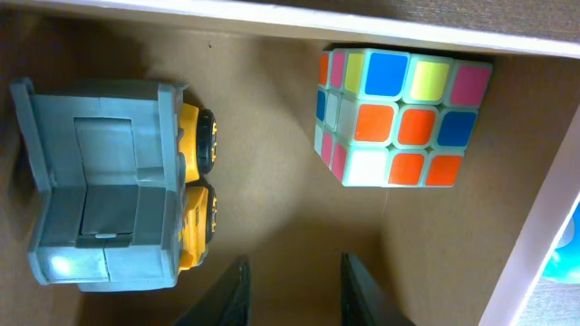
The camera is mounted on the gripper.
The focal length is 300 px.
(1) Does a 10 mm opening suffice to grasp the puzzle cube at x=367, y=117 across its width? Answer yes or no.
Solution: No.
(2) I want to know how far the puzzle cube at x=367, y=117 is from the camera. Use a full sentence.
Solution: Looking through the camera, the puzzle cube at x=367, y=117 is about 122 mm away.
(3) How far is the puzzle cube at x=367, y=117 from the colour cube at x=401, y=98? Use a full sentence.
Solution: The direct distance between the puzzle cube at x=367, y=117 and the colour cube at x=401, y=98 works out to 16 mm.
